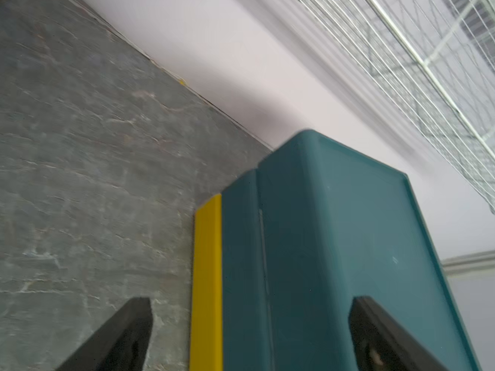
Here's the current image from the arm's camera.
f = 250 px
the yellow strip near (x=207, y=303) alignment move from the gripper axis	Left 4.2 centimetres; down 15.6 centimetres.
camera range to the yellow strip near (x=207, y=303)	26.9 centimetres.
